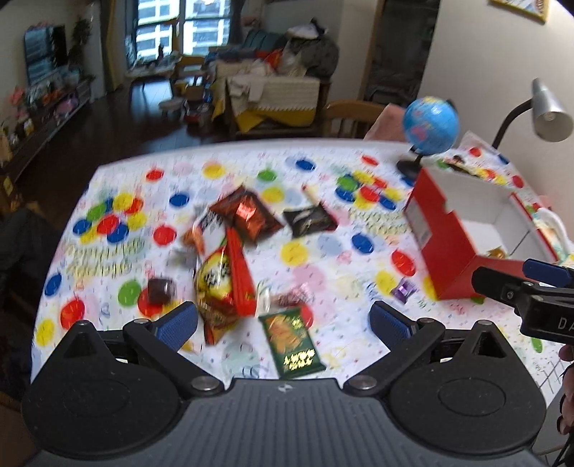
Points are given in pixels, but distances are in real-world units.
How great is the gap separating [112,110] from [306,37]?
2.58 meters

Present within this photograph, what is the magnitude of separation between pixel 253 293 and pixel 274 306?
0.05 meters

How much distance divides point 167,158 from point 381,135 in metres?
0.81

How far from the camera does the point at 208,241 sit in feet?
1.17

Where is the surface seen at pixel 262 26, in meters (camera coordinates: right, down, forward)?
(-0.348, -3.394, 3.284)

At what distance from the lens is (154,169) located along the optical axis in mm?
517

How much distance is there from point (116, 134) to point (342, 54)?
88.68 inches

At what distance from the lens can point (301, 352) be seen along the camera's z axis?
283 mm

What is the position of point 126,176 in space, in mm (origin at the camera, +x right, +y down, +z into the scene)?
(-337, -135, 494)

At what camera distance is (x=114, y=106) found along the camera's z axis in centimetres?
279.0

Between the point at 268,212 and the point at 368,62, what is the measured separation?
2.21 m

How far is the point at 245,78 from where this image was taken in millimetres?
1696

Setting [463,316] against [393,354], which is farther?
[463,316]

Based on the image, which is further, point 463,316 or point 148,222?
point 148,222

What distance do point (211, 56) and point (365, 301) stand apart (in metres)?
4.00

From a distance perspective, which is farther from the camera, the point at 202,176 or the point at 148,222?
the point at 202,176

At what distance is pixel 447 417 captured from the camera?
4.1 centimetres

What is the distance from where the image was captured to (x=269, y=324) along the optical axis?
30.5 centimetres

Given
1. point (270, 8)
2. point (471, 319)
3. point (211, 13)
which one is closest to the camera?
point (471, 319)

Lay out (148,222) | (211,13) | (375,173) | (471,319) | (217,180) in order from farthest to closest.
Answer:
(211,13) > (375,173) > (217,180) > (148,222) > (471,319)

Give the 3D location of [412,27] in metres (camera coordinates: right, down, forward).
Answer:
(1.934, -3.207, 2.761)

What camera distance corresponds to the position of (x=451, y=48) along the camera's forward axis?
0.82 metres

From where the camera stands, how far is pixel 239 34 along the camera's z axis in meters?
3.56
